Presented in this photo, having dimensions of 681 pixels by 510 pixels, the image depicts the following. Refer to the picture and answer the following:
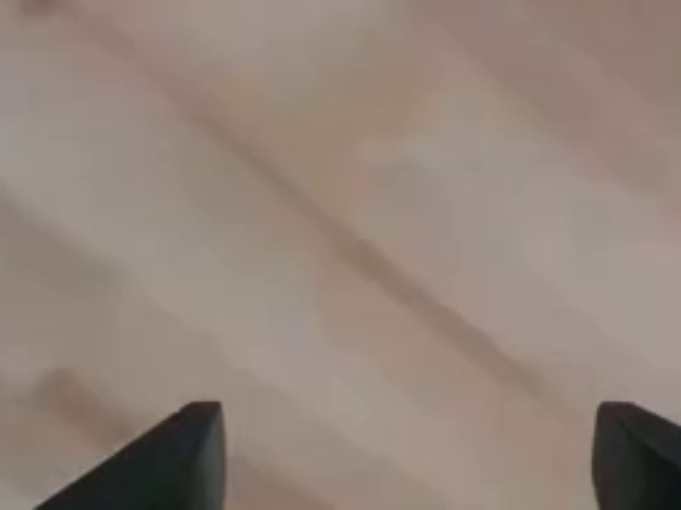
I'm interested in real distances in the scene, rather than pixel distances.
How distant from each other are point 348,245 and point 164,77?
58 millimetres

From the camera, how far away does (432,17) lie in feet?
0.641

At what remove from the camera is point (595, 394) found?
219mm

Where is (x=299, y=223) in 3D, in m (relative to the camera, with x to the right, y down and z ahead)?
(-0.010, -0.007, 0.211)

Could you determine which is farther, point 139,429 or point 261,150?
point 139,429

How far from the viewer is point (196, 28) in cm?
19.9

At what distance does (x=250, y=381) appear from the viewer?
0.224m

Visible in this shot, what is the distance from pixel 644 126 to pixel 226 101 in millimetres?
95

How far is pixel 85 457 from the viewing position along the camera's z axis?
0.764ft

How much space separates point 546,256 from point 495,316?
0.76 inches

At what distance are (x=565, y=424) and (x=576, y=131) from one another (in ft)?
0.244

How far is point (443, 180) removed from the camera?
0.206 meters

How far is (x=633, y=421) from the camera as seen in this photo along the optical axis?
0.319 ft

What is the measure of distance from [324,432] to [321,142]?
0.247 ft

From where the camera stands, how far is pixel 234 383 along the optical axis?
0.224 metres

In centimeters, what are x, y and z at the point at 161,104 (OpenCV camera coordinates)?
(-4.1, -3.5, 20.4)

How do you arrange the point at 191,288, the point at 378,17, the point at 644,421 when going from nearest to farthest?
the point at 644,421 < the point at 378,17 < the point at 191,288

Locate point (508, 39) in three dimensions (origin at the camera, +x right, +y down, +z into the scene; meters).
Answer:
(0.037, -0.048, 0.196)

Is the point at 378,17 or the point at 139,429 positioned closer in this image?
the point at 378,17

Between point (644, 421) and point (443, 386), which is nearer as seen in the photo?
point (644, 421)

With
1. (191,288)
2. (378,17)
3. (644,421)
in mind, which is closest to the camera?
(644,421)

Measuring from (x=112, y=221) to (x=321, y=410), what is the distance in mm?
71

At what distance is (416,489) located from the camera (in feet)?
0.753
